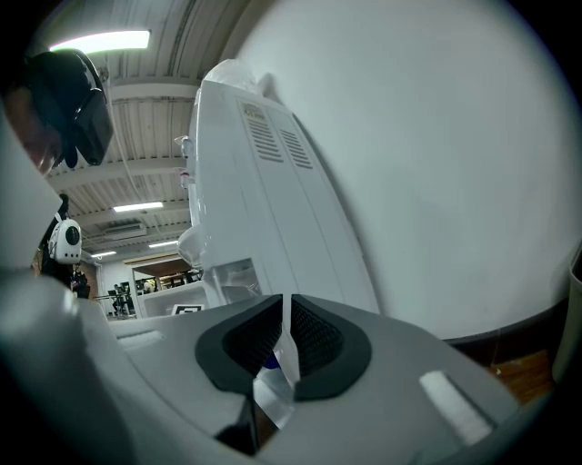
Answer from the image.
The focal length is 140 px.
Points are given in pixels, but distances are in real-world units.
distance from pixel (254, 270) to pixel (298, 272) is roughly 5.4 centimeters
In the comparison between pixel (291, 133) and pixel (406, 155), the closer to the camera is pixel (406, 155).
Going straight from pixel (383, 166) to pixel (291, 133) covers 20.9 centimeters.
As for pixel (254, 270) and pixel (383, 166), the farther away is pixel (383, 166).
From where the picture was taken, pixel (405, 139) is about 16.6 centimeters away.
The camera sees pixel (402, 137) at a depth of 16.9 centimeters.
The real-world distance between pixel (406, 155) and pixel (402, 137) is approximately 3.4 centimeters.
